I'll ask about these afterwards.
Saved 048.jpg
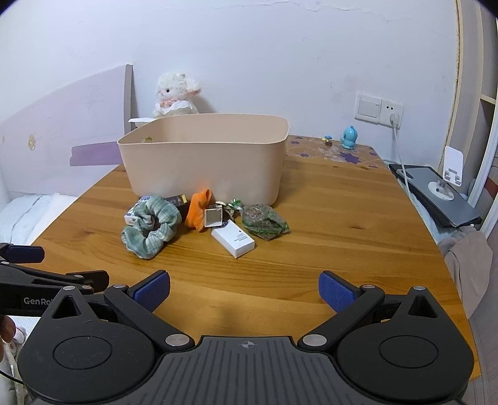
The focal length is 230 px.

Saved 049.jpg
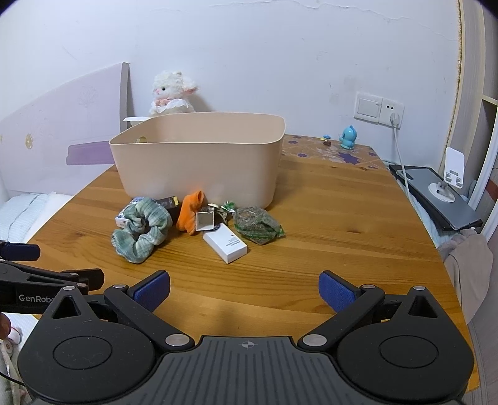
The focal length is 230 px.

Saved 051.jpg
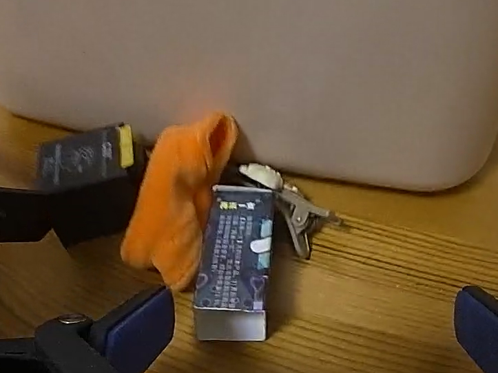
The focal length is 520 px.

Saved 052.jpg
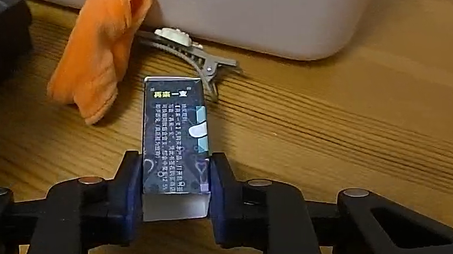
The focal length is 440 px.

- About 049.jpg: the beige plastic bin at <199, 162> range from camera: 32 centimetres
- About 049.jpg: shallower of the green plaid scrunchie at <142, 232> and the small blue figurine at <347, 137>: The green plaid scrunchie
